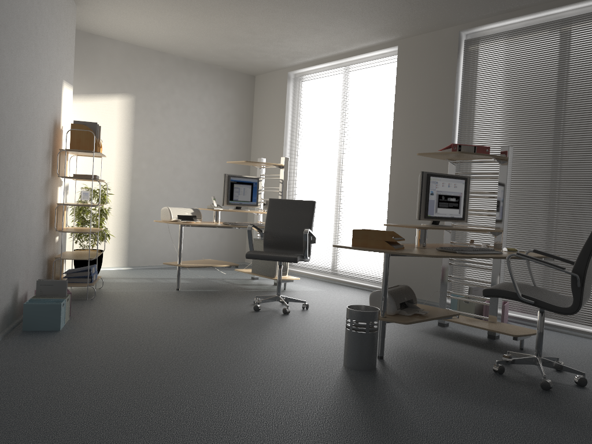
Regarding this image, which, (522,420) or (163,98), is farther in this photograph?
(163,98)

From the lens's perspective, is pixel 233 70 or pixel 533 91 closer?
pixel 533 91

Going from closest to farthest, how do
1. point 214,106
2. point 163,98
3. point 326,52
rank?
point 326,52
point 163,98
point 214,106

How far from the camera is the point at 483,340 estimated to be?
409cm

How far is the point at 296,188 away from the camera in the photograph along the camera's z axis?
7596 mm

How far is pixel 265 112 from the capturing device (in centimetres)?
789

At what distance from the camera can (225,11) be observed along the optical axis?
5412 mm

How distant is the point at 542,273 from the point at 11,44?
4694 mm

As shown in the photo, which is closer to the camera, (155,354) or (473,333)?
(155,354)

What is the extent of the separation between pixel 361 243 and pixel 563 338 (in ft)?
7.10

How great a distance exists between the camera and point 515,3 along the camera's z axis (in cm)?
478

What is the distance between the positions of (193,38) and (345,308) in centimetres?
384

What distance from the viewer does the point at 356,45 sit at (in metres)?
6.29

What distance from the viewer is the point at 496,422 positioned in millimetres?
2479

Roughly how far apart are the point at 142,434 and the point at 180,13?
467cm

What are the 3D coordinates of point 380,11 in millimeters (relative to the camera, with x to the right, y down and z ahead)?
(855, -2122, 5177)

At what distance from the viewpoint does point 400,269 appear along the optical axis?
591cm

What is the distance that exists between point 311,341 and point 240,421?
4.83 ft

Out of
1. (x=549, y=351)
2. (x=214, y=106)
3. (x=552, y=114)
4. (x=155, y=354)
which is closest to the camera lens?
(x=155, y=354)

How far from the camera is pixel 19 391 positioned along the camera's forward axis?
2525 mm

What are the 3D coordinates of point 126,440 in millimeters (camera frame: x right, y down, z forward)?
(-690, 887, 2083)

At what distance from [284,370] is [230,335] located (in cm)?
84

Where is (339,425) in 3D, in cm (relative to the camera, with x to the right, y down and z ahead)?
(20, 93, 235)
